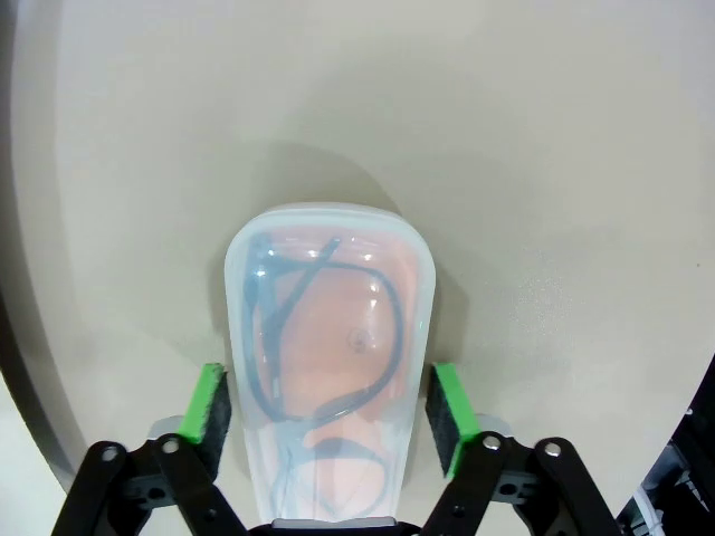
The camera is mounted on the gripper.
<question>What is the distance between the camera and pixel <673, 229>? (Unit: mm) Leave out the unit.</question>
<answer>126</answer>
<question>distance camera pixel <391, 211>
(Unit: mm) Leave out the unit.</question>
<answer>129</answer>
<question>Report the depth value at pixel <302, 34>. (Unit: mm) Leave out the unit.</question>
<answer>109</answer>
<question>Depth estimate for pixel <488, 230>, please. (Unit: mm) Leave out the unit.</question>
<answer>130</answer>
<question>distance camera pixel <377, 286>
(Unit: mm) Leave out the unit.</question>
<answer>121</answer>
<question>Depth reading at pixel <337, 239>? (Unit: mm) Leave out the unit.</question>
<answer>116</answer>
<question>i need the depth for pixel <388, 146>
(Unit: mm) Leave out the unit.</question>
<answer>122</answer>
